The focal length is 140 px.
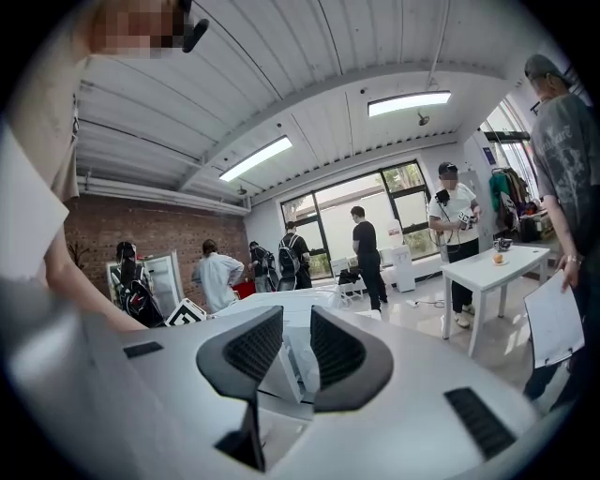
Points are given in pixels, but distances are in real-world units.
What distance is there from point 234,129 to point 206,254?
1.690 meters

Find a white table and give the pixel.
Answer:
(495, 273)

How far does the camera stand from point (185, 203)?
224.6 cm

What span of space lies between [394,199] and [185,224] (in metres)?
4.484

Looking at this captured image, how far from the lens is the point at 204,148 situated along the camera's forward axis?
1.641 m

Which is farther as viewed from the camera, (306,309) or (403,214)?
(403,214)

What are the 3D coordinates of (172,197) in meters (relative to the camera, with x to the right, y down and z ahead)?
(-2.202, -0.692, 1.867)

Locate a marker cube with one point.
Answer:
[185, 311]

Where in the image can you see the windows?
(338, 210)

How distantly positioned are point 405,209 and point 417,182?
0.732 meters

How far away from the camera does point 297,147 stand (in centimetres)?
223.1

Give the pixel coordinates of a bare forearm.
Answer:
[93, 296]

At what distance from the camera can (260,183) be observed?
10.400 feet

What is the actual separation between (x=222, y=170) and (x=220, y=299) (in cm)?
221.0

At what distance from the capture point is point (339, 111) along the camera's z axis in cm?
154.8

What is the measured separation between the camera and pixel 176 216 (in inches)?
85.68

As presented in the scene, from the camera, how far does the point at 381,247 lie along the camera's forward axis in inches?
117.52

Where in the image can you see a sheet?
(552, 321)

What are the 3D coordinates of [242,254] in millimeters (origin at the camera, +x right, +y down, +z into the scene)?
(-1574, 445, 3603)

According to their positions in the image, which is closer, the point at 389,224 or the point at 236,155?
the point at 236,155

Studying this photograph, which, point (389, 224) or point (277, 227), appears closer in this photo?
point (389, 224)

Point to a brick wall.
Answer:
(141, 231)

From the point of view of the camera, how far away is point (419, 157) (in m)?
2.386
